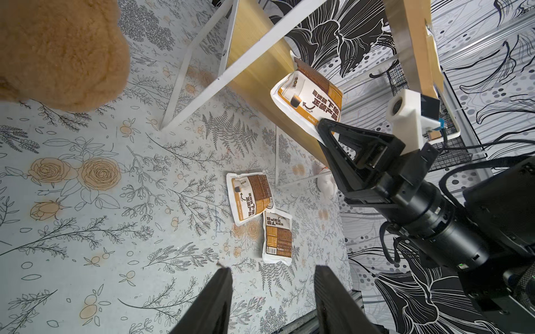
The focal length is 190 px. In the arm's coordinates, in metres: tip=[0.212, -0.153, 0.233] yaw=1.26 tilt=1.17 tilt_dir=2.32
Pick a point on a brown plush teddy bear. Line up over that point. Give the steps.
Brown plush teddy bear: at (65, 56)
Going straight down, the gripper lands at: (130, 271)
Offset right in the image ~ -0.120 m
Offset up in the image ~ 0.164 m
Image right, in the arm's axes = (cos(yaw), sin(yaw)) = (cos(1.26), sin(1.26)) = (0.306, 0.952)
Image up, in the arm's axes = (-sin(yaw), cos(yaw)) = (-0.952, 0.306)
Move = offset right * image right + offset up * image up = -0.120 * (0.306, 0.952) + 0.164 * (-0.952, 0.306) = (-0.193, -0.064) m
Goal = tip + move = (0.212, -0.153) + (-0.193, -0.064) = (0.019, -0.217) m
Distance to move = sqrt((-0.193)**2 + (-0.064)**2) = 0.203 m
Lined up to begin with (within 0.02 m)? 0.203 >= 0.02, so no
